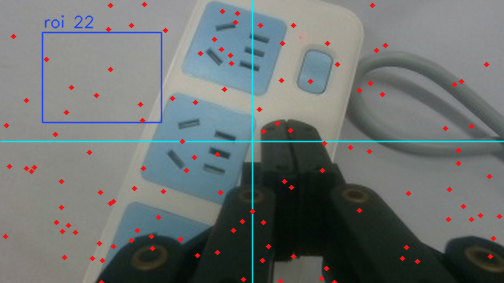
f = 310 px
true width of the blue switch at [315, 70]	12 millimeters
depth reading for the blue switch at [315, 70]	122 millimeters
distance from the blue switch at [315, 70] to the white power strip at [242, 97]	31 millimeters
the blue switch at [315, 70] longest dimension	18 millimeters
